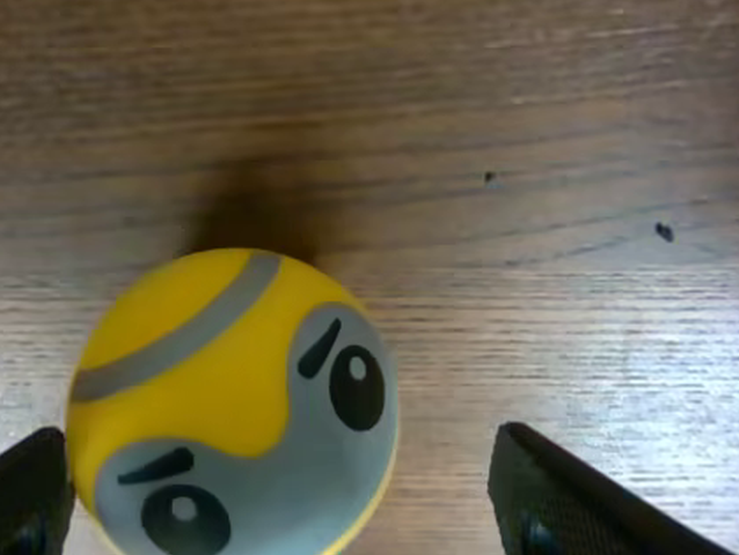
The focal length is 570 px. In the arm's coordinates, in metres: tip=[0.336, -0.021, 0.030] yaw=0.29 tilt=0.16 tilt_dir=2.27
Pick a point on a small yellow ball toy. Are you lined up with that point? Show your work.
Small yellow ball toy: at (233, 413)
Spot straight below the gripper: (281, 455)
Error right in the picture ≈ -0.007 m
Error up in the picture ≈ 0.011 m
Picture right, in the arm's axes = (cos(yaw), sin(yaw)) = (cos(0.29), sin(0.29)) = (0.958, 0.286)
Picture up, in the arm's axes = (-sin(yaw), cos(yaw)) = (-0.286, 0.958)
Move = error right * picture right + error up * picture up = -0.007 * (0.958, 0.286) + 0.011 * (-0.286, 0.958) = (-0.010, 0.009) m
Target = tip + move = (0.336, -0.021) + (-0.010, 0.009) = (0.326, -0.012) m
Distance to move = sqrt((-0.010)^2 + 0.009^2) = 0.013 m
Lined up (within 0.02 m)? 0.013 < 0.02, so yes
